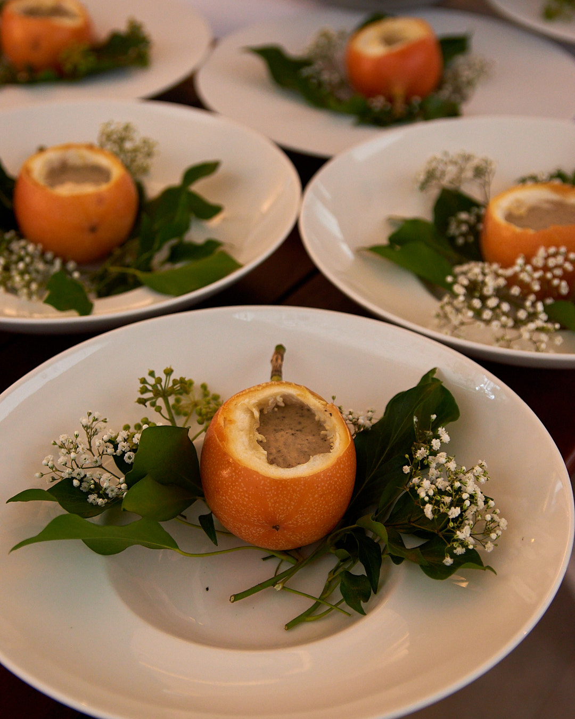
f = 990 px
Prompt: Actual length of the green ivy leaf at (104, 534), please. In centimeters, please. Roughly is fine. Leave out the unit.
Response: 7

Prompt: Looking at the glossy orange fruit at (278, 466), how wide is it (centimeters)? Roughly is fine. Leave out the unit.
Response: 7

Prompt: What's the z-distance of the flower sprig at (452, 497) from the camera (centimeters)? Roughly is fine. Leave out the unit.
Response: 46

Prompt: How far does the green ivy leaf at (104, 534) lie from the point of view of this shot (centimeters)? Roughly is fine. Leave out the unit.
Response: 43

